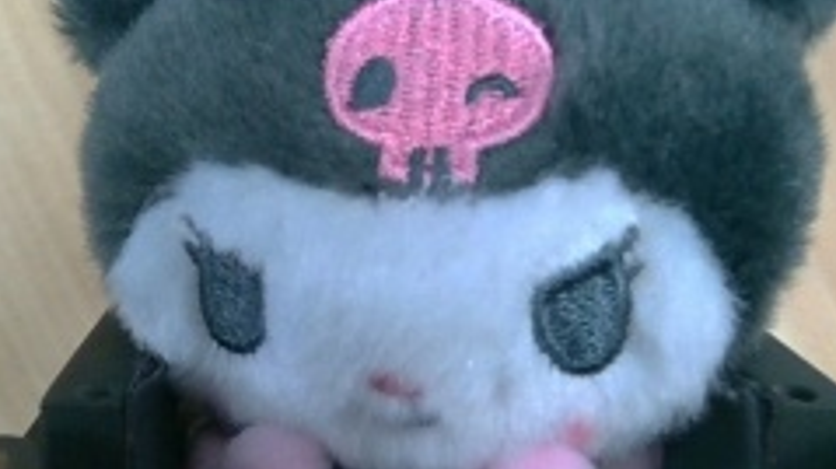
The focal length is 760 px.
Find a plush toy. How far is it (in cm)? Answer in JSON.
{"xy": [452, 138], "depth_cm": 6.6}
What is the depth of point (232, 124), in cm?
6.9
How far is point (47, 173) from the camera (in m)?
0.217
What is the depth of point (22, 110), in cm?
21.6
